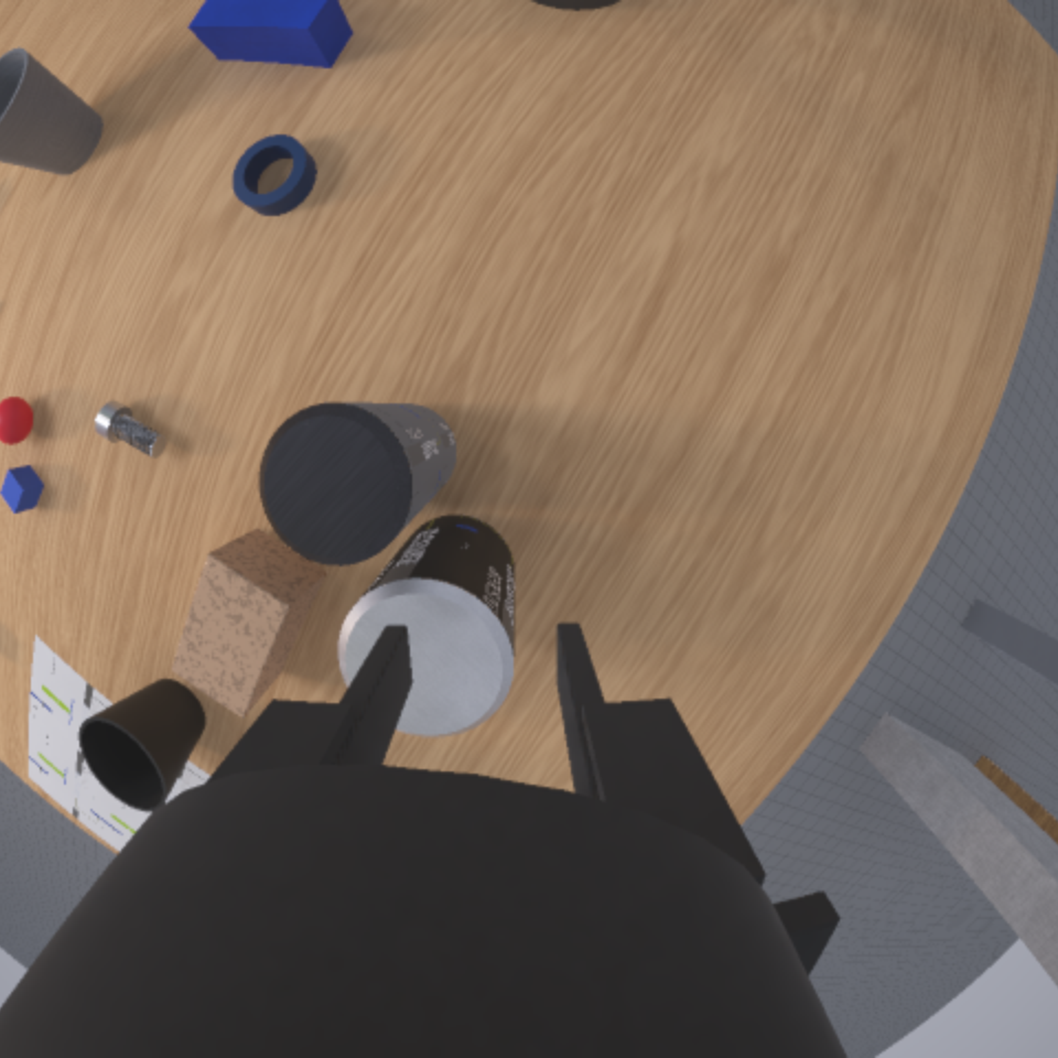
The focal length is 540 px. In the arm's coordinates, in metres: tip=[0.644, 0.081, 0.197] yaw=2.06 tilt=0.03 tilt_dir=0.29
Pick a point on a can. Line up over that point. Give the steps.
Can: at (444, 622)
Spot straight below the gripper: (500, 528)
Error right in the image ~ -0.015 m
Error up in the image ~ -0.005 m
Image right, in the arm's axes = (cos(yaw), sin(yaw)) = (cos(2.06), sin(2.06)) = (-0.470, 0.883)
Image up, in the arm's axes = (-sin(yaw), cos(yaw)) = (-0.883, -0.470)
Move = error right * image right + error up * image up = -0.015 * (-0.470, 0.883) + (-0.005) * (-0.883, -0.470) = (0.011, -0.011) m
Goal = tip + move = (0.644, 0.081) + (0.011, -0.011) = (0.655, 0.070) m
Distance to move = sqrt(0.011**2 + (-0.011)**2) = 0.016 m
Lined up already (within 0.02 m)? 0.016 < 0.02, so yes
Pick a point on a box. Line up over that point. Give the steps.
Box: at (245, 618)
Spot straight below the gripper: (500, 528)
Error right in the image ~ -0.130 m
Error up in the image ~ -0.032 m
Image right, in the arm's axes = (cos(yaw), sin(yaw)) = (cos(2.06), sin(2.06)) = (-0.470, 0.883)
Image up, in the arm's axes = (-sin(yaw), cos(yaw)) = (-0.883, -0.470)
Move = error right * image right + error up * image up = -0.130 * (-0.470, 0.883) + (-0.032) * (-0.883, -0.470) = (0.089, -0.100) m
Goal = tip + move = (0.644, 0.081) + (0.089, -0.100) = (0.733, -0.019) m
Distance to move = sqrt(0.089**2 + (-0.100)**2) = 0.134 m
Lined up already (within 0.02 m)? 0.134 >= 0.02, so no
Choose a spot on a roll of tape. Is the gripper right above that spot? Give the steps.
Roll of tape: at (261, 164)
Spot straight below the gripper: (500, 528)
Error right in the image ~ -0.141 m
Error up in the image ~ 0.227 m
Image right, in the arm's axes = (cos(yaw), sin(yaw)) = (cos(2.06), sin(2.06)) = (-0.470, 0.883)
Image up, in the arm's axes = (-sin(yaw), cos(yaw)) = (-0.883, -0.470)
Move = error right * image right + error up * image up = -0.141 * (-0.470, 0.883) + 0.227 * (-0.883, -0.470) = (-0.134, -0.231) m
Goal = tip + move = (0.644, 0.081) + (-0.134, -0.231) = (0.510, -0.150) m
Distance to move = sqrt((-0.134)**2 + (-0.231)**2) = 0.267 m
Lined up (within 0.02 m)? 0.267 >= 0.02, so no
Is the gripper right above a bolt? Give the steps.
Bolt: at (126, 428)
Spot straight below the gripper: (500, 528)
Error right in the image ~ -0.231 m
Error up in the image ~ 0.071 m
Image right, in the arm's axes = (cos(yaw), sin(yaw)) = (cos(2.06), sin(2.06)) = (-0.470, 0.883)
Image up, in the arm's axes = (-sin(yaw), cos(yaw)) = (-0.883, -0.470)
Move = error right * image right + error up * image up = -0.231 * (-0.470, 0.883) + 0.071 * (-0.883, -0.470) = (0.046, -0.237) m
Goal = tip + move = (0.644, 0.081) + (0.046, -0.237) = (0.690, -0.156) m
Distance to move = sqrt(0.046**2 + (-0.237)**2) = 0.241 m
Lined up (within 0.02 m)? 0.241 >= 0.02, so no
